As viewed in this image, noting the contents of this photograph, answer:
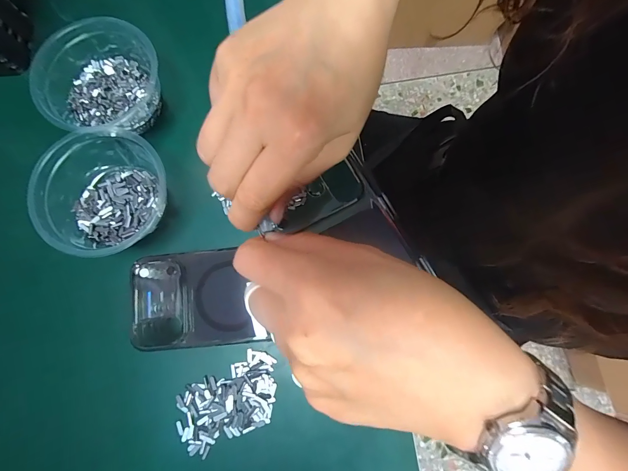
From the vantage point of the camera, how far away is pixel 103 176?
30.6cm

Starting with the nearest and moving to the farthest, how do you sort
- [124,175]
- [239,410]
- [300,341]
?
[300,341] → [239,410] → [124,175]

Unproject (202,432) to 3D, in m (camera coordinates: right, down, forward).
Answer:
(-0.098, 0.173, 0.277)

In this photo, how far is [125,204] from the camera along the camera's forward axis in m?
0.297

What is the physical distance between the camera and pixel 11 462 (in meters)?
0.323

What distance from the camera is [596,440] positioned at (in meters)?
0.180

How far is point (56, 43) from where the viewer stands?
285mm

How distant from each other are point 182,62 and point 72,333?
0.503 m

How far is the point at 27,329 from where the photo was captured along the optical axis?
38.4 cm

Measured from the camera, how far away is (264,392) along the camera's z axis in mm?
280

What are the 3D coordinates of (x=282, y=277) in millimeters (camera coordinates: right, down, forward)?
(-13, 17, 127)

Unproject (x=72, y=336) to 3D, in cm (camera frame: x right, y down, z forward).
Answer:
(-30.4, 12.7, 39.6)

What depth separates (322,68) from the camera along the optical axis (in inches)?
5.63

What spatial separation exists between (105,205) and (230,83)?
0.219 m

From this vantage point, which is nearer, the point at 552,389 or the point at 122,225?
the point at 552,389

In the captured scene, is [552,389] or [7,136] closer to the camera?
[552,389]

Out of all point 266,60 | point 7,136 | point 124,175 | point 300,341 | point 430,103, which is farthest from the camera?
point 430,103

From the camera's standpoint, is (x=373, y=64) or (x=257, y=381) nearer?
(x=373, y=64)

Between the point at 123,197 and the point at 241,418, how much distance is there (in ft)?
0.748

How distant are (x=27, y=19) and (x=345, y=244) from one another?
0.454m

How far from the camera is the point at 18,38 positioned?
340 millimetres

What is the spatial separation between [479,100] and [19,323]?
1372mm

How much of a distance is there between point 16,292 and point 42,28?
1.029 ft
